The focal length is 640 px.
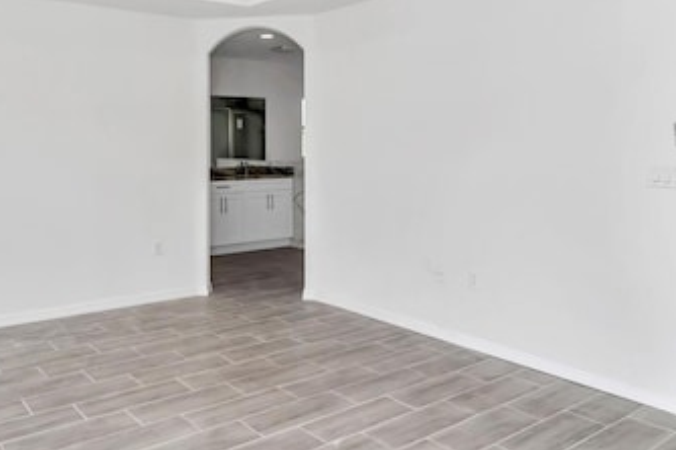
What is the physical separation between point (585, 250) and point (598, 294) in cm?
25

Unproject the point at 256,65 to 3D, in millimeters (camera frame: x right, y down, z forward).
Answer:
(-1134, -2183, 8632)

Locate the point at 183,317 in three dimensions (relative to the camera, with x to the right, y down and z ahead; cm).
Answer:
(-124, 73, 505)

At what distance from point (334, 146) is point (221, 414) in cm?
275

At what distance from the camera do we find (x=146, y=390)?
3574 mm

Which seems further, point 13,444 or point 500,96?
point 500,96

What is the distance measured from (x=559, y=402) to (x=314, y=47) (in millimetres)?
3289

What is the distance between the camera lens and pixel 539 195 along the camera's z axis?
4.18 m

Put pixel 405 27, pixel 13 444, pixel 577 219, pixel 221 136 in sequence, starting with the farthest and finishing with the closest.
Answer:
pixel 221 136, pixel 405 27, pixel 577 219, pixel 13 444

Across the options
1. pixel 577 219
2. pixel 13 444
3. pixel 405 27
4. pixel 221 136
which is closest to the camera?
pixel 13 444

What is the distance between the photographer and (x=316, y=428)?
10.6 ft

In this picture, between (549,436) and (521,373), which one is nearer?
(549,436)

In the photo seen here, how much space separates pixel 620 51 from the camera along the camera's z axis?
12.2 feet

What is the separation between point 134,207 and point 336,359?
2217 mm

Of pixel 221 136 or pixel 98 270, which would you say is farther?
pixel 221 136

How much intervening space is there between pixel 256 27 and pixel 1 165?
2483 millimetres

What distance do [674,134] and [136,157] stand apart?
3.77m

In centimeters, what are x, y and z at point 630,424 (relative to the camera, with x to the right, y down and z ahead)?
(138, 95, 350)

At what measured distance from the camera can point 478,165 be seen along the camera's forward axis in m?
4.47

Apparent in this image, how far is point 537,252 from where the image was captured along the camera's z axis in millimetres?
4218

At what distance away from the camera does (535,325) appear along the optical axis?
14.0ft

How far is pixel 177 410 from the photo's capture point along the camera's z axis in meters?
3.33

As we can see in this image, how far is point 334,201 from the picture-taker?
5.53m
